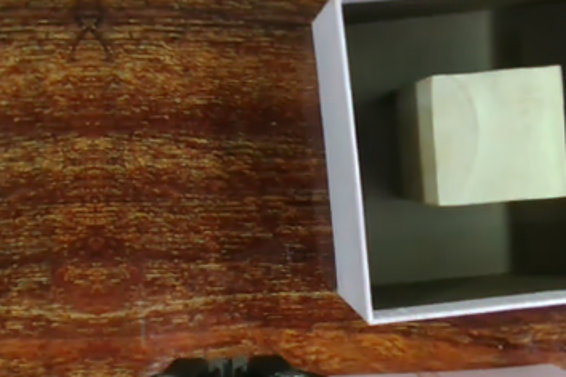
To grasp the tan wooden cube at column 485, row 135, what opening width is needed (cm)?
Best guess: 6.5 centimeters.
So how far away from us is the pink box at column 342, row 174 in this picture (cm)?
The pink box at column 342, row 174 sits about 34.3 centimeters away.
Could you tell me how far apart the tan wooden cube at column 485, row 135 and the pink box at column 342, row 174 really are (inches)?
Looks like 2.6 inches.
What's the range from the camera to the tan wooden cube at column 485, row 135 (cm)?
Approximately 32.7 centimeters.
